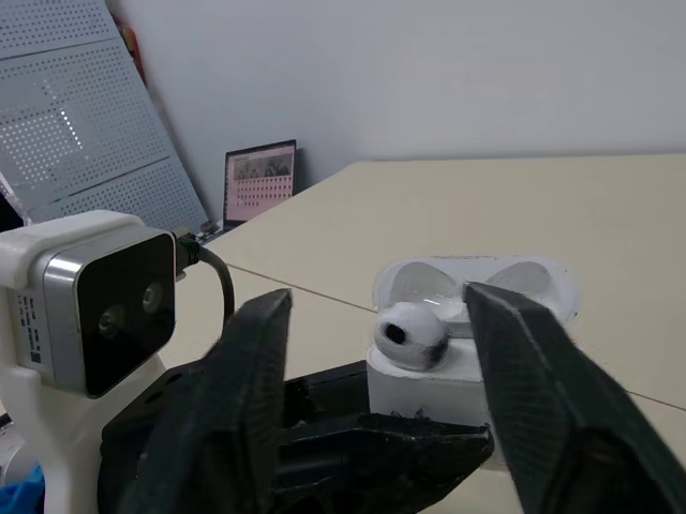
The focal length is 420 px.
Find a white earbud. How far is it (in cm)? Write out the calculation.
Pixel: (411, 336)
Edge pixels: (374, 336), (447, 336)
Size in pixels = 447 - 374 = 73 px
True size: about 1.7 cm
Distance from the camera = focal length * true size / size in pixels = 420 * 1.7 / 73 = 9.8 cm
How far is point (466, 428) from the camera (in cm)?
9.3
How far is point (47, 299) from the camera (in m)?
0.10
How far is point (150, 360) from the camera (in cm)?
13.8
